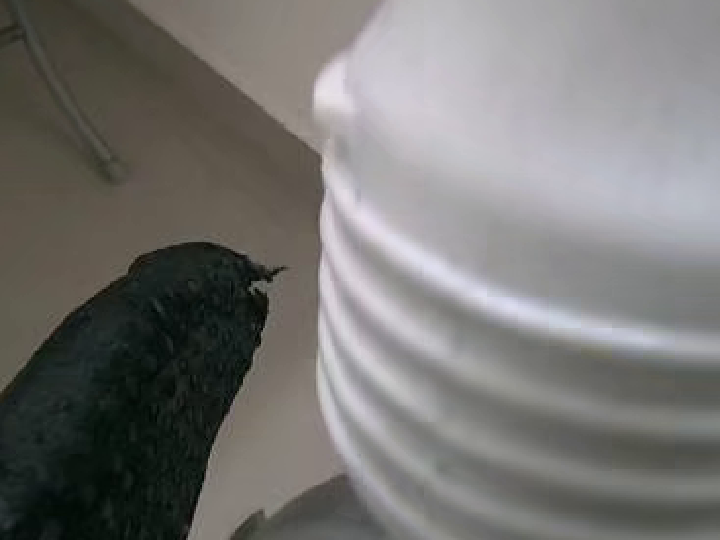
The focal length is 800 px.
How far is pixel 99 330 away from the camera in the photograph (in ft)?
0.246

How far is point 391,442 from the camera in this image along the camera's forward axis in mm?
64

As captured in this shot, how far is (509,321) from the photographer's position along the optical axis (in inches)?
2.21

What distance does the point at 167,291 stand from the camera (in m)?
0.083

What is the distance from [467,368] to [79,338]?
0.036 m

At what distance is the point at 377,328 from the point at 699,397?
24 mm

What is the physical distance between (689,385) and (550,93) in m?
0.023

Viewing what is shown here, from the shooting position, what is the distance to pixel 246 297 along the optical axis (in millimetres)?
97

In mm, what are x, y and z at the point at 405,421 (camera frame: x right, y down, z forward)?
(4, 12, 63)

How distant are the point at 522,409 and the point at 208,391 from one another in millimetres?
40

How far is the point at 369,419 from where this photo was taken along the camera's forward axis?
65 millimetres

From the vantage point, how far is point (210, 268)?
3.60 inches

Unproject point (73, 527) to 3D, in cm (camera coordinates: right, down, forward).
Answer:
(-2.1, 1.9, 6.3)

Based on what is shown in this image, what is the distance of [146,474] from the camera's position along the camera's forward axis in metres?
0.072

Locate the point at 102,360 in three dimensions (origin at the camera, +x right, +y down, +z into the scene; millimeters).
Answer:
(-22, 8, 71)

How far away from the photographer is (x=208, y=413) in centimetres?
8.7
